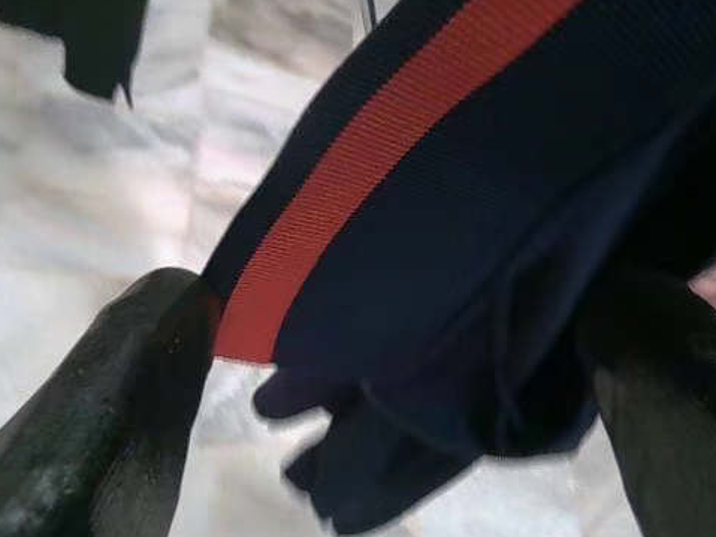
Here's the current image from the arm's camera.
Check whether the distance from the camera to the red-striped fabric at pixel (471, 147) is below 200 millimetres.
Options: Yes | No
Yes
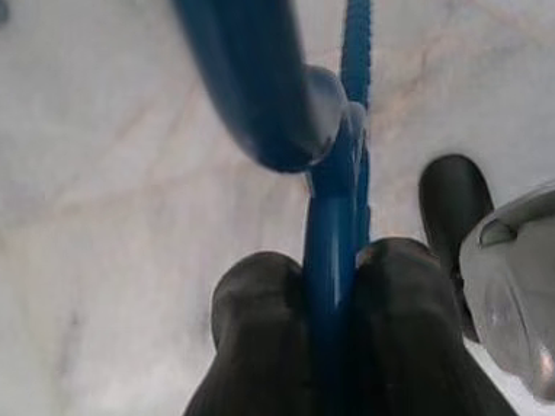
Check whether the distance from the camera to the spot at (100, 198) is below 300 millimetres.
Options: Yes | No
No
